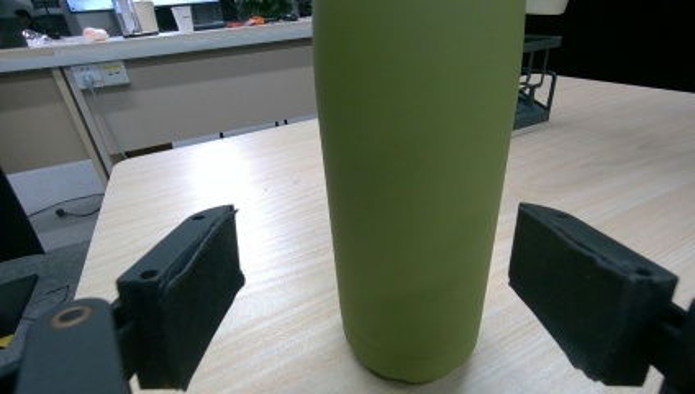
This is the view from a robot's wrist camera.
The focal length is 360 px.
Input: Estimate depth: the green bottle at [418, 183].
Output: 0.117 m
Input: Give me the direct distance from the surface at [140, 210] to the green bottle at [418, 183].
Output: 0.330 m
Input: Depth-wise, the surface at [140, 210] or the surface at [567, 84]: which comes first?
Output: the surface at [140, 210]
